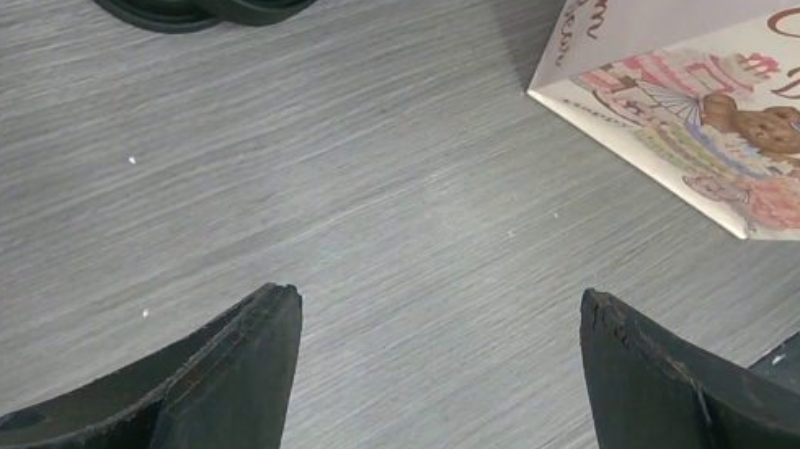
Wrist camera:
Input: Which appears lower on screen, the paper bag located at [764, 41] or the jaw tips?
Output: the jaw tips
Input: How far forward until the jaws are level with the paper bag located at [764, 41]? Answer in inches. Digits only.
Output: 5.3
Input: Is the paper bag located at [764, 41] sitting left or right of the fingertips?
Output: right
